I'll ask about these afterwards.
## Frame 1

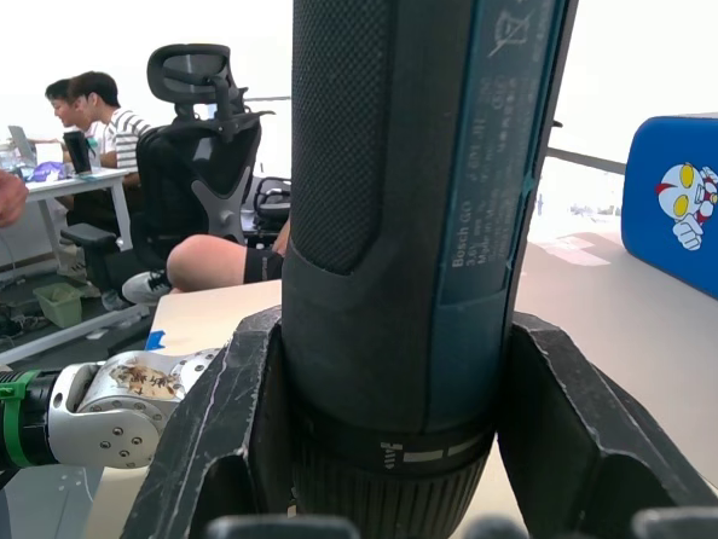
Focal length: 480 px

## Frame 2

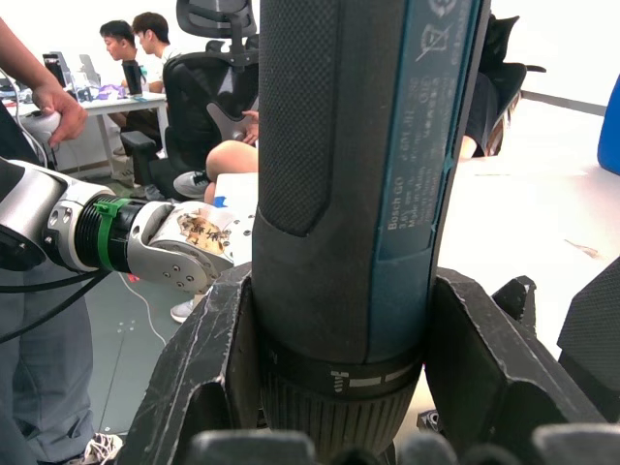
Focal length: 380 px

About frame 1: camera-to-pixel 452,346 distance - 6.4 cm
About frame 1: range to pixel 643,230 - 64.1 cm
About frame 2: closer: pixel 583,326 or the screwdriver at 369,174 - the screwdriver at 369,174
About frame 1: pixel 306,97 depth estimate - 6.0 cm
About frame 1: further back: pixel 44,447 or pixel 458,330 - pixel 44,447
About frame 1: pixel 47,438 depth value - 25.9 cm
